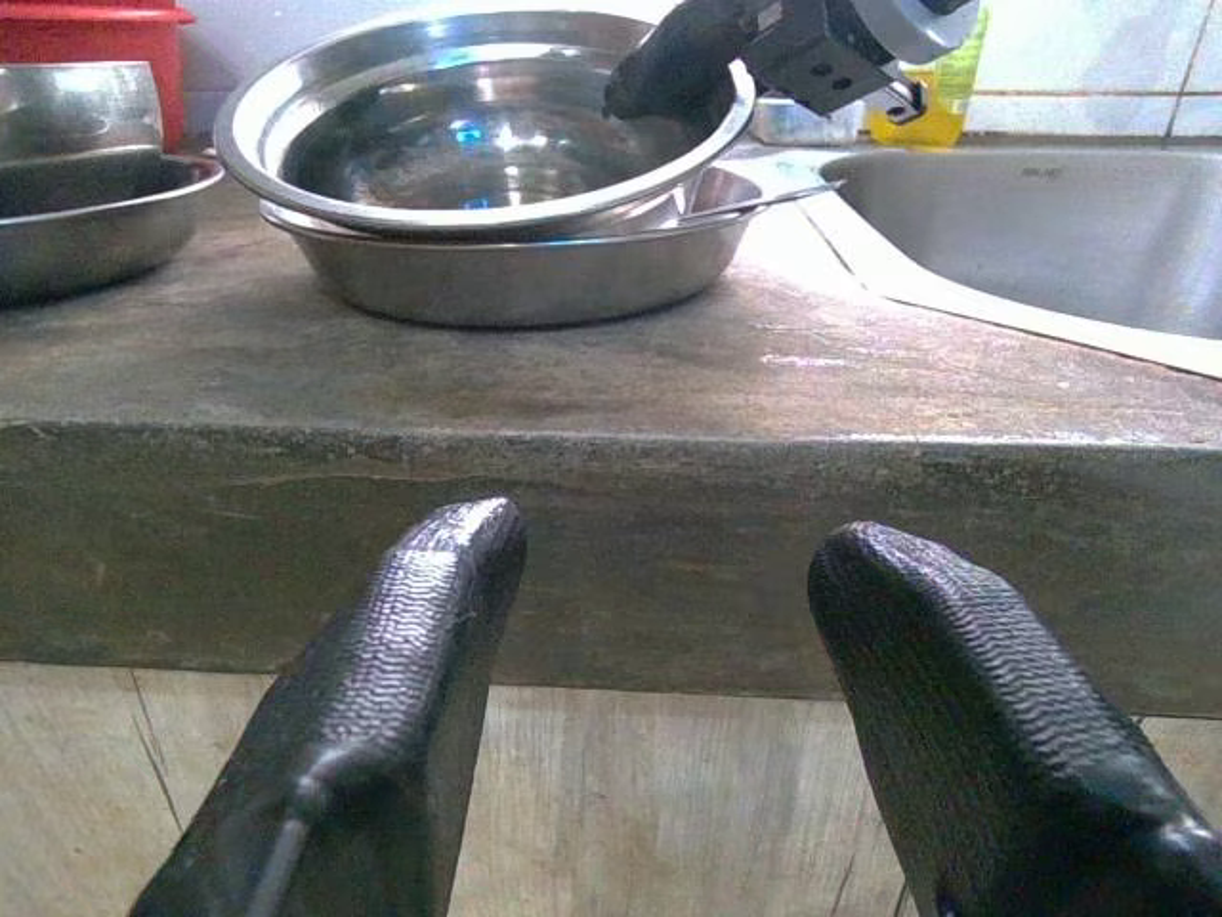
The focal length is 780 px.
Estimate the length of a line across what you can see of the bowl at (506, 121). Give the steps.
Physical size ≈ 15.8 cm
Edges: (223, 111), (742, 130)
Size in pixels = √((742 - 223)² + (130 - 111)²) = 519 px
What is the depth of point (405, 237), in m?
0.21
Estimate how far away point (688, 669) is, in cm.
19.6
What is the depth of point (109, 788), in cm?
26.8
